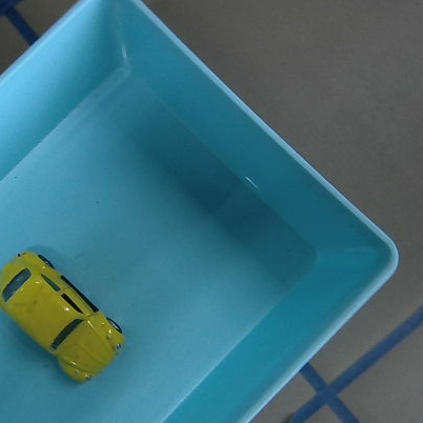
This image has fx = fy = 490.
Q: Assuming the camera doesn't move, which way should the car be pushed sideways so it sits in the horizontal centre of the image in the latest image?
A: right
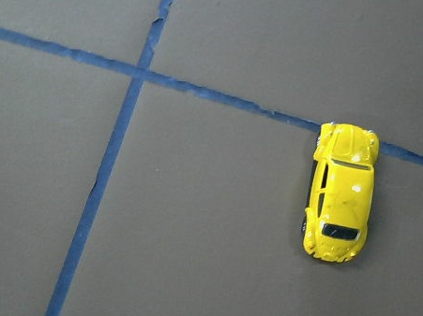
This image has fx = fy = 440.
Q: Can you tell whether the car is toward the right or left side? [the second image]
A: right
